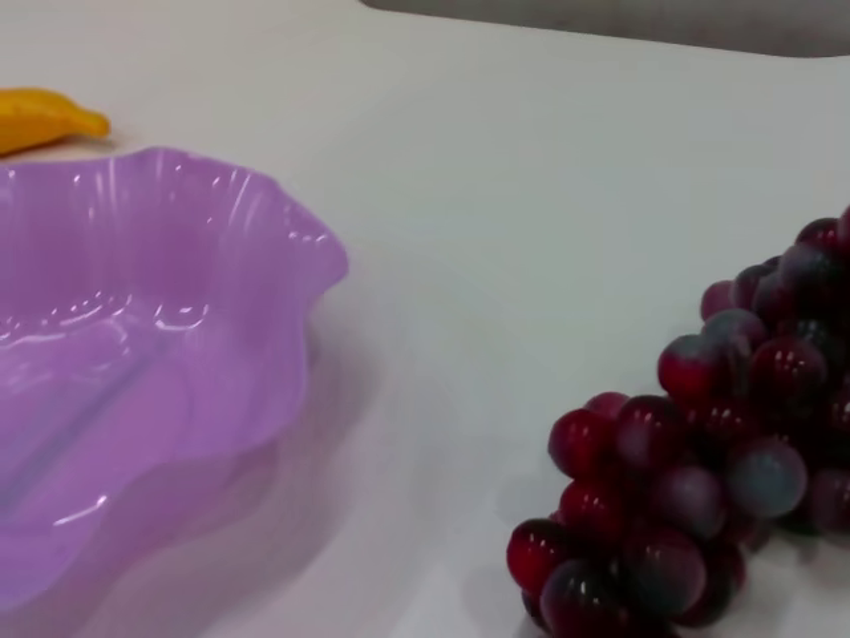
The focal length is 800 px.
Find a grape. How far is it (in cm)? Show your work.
Location: (697, 479)
Edges: (676, 524), (709, 472)
Apparent size = sqrt((709 - 676)^2 + (524 - 472)^2) = 62 px
True size ≈ 1.5 cm
Distance = focal length * true size / apparent size = 800 * 1.5 / 62 = 19.4 cm
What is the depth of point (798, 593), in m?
0.210
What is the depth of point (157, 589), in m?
0.232
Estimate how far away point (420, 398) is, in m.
0.281
